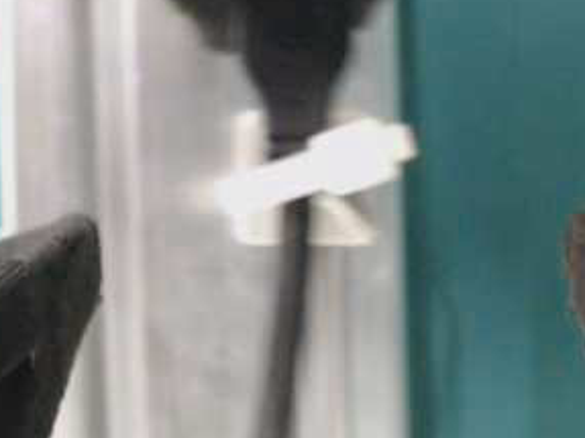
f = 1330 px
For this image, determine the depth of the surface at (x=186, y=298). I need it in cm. The surface at (x=186, y=298) sits about 21.4 centimeters away.
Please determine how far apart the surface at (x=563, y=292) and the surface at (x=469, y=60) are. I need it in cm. It comes to 4.5 centimeters.
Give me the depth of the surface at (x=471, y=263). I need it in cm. Maybe 23.3 centimeters.
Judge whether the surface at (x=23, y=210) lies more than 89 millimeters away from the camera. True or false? true
